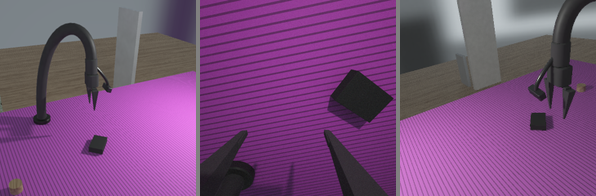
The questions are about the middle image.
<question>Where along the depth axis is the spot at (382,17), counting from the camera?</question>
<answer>about 18.4 centimeters</answer>
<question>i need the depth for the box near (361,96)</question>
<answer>about 20.4 centimeters</answer>
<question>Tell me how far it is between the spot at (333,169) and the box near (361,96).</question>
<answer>about 23.3 centimeters</answer>
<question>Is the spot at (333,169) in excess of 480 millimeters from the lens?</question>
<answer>no</answer>
